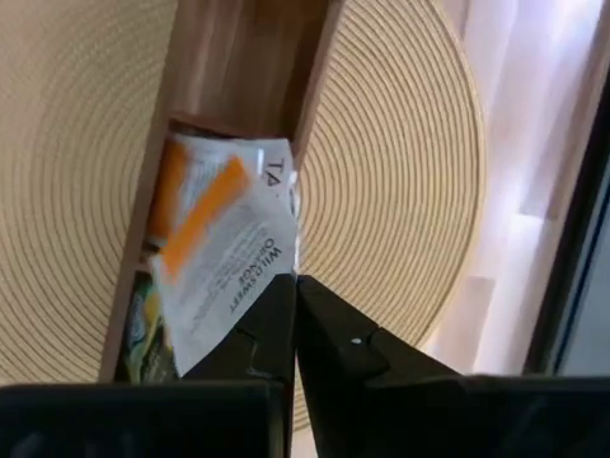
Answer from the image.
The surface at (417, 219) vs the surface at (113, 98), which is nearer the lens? The surface at (113, 98)
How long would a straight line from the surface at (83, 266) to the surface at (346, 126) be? 7.4 inches
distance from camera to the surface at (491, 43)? 11.9 inches
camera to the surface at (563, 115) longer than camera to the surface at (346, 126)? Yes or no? Yes
